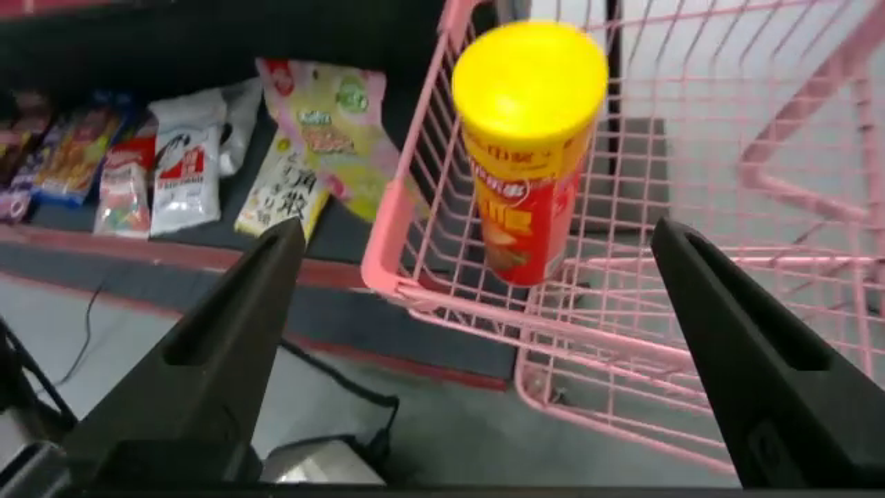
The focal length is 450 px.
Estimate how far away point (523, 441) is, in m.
0.895
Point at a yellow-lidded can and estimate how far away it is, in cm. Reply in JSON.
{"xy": [530, 78], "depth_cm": 20.3}
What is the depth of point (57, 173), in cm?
80.8
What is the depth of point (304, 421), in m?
1.063
